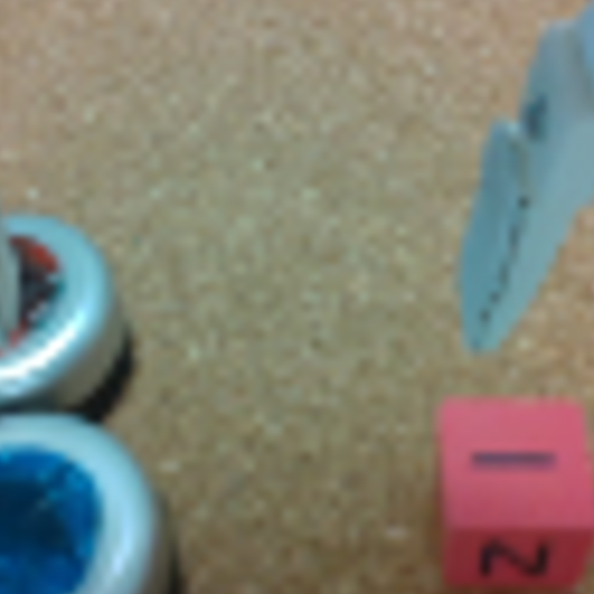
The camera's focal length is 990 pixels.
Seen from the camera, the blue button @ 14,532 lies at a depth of 228 mm.
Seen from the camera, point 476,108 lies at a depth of 364 mm.
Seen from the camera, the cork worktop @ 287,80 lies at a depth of 383 mm.
